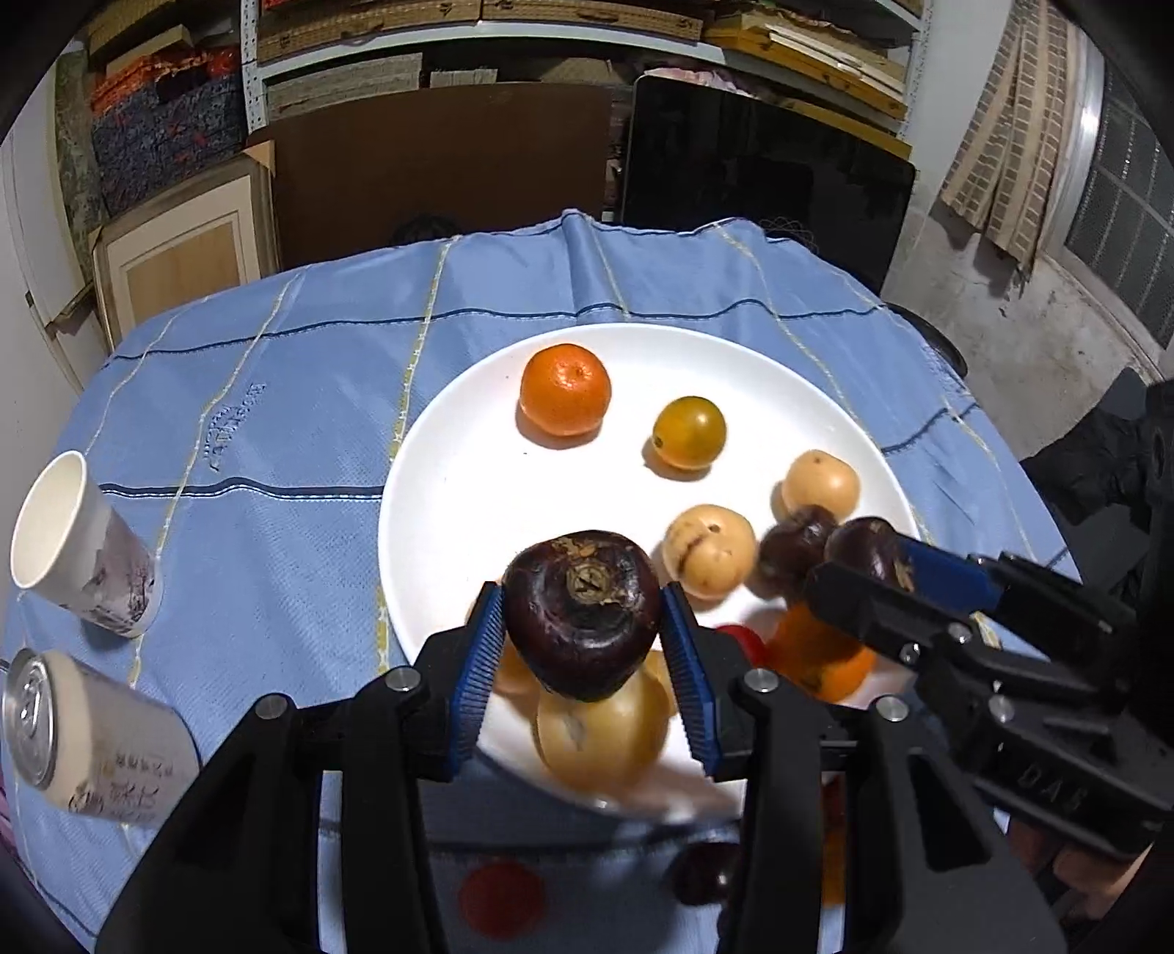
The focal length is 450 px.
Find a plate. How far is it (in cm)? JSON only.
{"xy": [475, 488], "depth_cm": 21.0}
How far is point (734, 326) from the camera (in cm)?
32.8
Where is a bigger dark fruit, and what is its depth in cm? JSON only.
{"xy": [580, 594], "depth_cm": 10.8}
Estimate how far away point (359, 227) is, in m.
0.885
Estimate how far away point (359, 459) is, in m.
0.227
